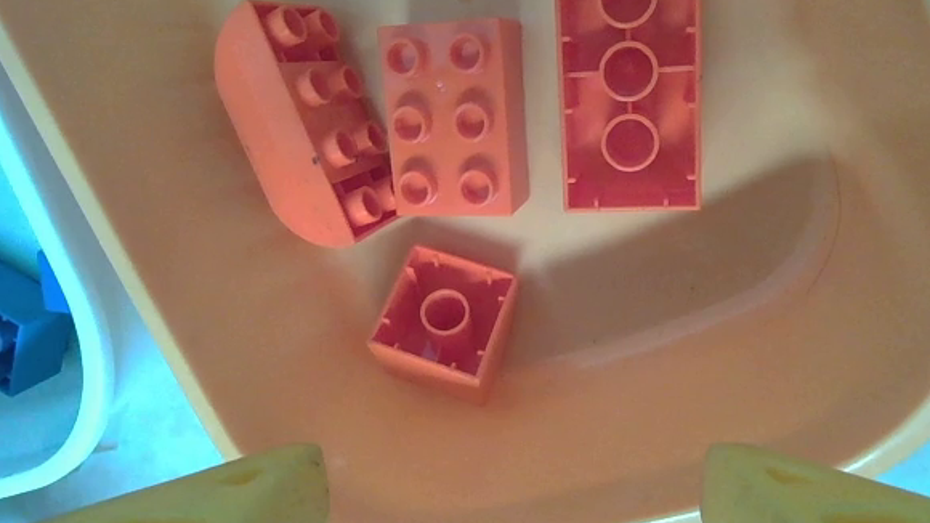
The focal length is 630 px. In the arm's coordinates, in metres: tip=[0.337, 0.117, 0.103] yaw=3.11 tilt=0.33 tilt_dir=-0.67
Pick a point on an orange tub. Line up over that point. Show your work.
Orange tub: at (895, 246)
Spot straight below the gripper: (597, 283)
Error right in the picture ≈ 0.064 m
Error up in the picture ≈ 0.024 m
Picture right, in the arm's axes = (cos(yaw), sin(yaw)) = (cos(3.11), sin(3.11)) = (-1.000, 0.032)
Picture up, in the arm's axes = (-sin(yaw), cos(yaw)) = (-0.032, -1.000)
Move = error right × picture right + error up × picture up = 0.064 × (-1.000, 0.032) + 0.024 × (-0.032, -1.000) = (-0.065, -0.022) m
Goal = tip + move = (0.337, 0.117) + (-0.065, -0.022) = (0.272, 0.095) m
Distance to move = √((-0.065)² + (-0.022)²) = 0.069 m
Lined up before moving (within 0.02 m)? 0.069 ≥ 0.02, so no
